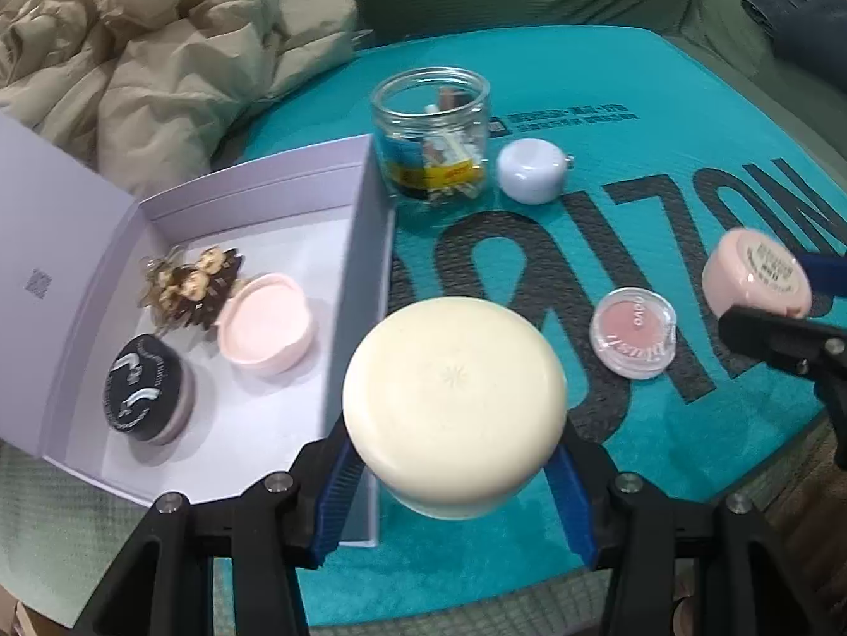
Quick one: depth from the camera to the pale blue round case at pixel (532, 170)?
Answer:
Depth: 23.9 centimeters.
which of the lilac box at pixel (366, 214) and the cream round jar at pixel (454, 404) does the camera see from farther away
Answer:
It's the lilac box.
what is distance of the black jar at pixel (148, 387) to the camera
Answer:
16.5 centimeters or so.
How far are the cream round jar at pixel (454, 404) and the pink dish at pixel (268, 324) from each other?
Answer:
Best guess: 15.5 centimeters.
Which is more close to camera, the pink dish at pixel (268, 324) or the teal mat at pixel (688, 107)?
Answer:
That would be the pink dish.
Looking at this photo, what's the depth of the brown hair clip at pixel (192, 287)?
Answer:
Depth: 19.0 centimeters.
